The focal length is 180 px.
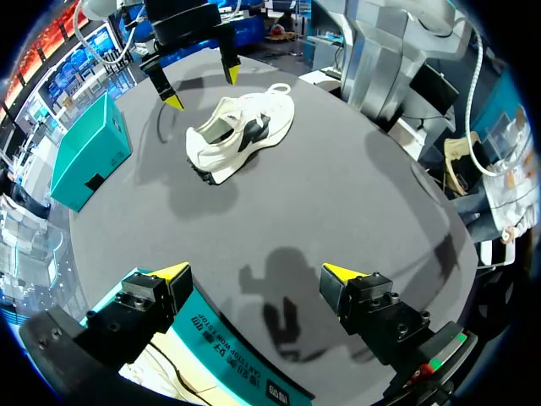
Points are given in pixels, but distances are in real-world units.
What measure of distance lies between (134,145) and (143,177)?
0.520 feet

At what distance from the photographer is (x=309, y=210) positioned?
1.087 feet

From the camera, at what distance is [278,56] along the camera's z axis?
212.8 centimetres

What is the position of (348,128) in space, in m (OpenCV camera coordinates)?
(0.224, -0.200, 0.414)

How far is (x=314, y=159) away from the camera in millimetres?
376

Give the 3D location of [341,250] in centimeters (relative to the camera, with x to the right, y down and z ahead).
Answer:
(13.9, 8.8, 29.8)

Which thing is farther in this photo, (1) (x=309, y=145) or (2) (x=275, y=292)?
(1) (x=309, y=145)

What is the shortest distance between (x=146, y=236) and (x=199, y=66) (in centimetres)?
77.6

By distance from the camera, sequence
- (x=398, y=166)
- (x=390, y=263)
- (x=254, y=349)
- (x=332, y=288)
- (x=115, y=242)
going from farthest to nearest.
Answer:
(x=398, y=166) > (x=115, y=242) > (x=390, y=263) > (x=254, y=349) > (x=332, y=288)

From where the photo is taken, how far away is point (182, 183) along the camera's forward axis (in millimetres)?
366

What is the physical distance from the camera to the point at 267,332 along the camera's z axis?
0.247 m

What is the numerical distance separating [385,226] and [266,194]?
0.258 meters

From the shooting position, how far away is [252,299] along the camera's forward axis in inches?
10.72

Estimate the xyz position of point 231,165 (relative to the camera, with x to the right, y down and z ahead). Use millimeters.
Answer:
(-68, -75, 352)

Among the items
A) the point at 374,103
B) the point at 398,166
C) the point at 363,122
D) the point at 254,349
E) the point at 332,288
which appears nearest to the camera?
the point at 332,288

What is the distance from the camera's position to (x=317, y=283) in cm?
27.8

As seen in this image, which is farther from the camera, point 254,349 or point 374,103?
point 374,103

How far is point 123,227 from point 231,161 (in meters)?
0.305

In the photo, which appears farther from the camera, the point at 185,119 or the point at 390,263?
the point at 185,119

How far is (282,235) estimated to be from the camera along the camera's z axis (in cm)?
31.5

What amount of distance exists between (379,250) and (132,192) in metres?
0.582

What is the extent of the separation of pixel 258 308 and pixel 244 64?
822mm

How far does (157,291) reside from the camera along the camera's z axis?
6.0 cm
